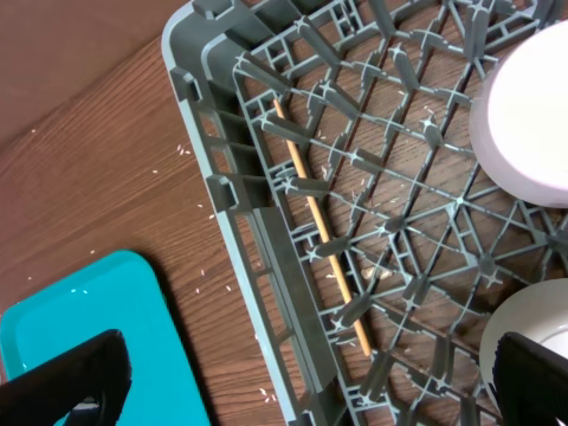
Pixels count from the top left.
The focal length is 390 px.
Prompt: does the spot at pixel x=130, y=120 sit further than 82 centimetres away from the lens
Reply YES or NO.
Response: NO

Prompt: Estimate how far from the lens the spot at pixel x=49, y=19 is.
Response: 38.1 centimetres

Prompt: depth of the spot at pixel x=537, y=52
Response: 20.6 centimetres

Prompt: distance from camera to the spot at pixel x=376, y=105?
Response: 33.8 centimetres

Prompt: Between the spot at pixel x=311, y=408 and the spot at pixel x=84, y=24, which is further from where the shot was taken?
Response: The spot at pixel x=84, y=24

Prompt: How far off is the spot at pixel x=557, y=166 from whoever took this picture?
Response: 20.6 centimetres

